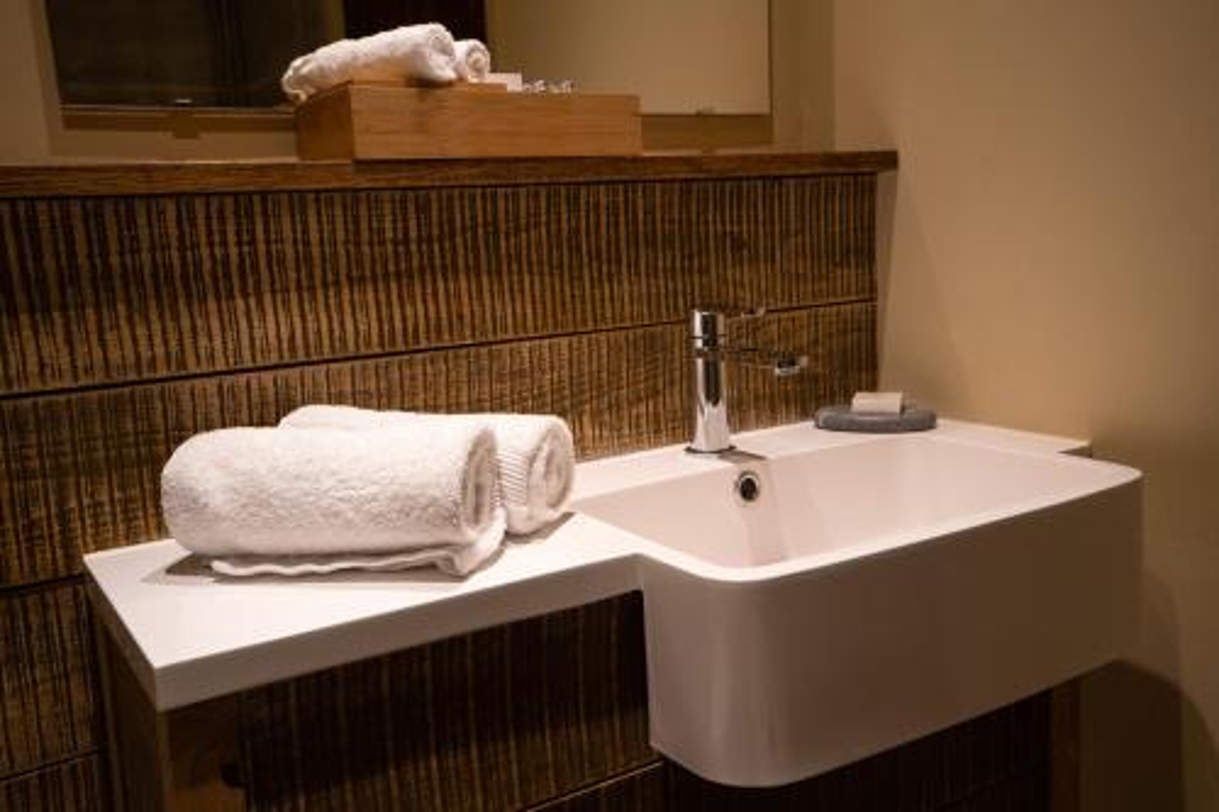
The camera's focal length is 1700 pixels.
Tell which is farther away: the white sink at [730, 591] or the wooden box. Tell me briefly. The wooden box, I'd say.
bigger one? the white sink at [730, 591] vs the soap dish
Tell me briefly. The white sink is bigger.
how far is it the wooden box at [464, 123] to the white sink at [730, 591]
Tell me briefly. It's about 0.56 m.
Check the length of the wooden box. Tell me briefly. Estimated 0.33 m.
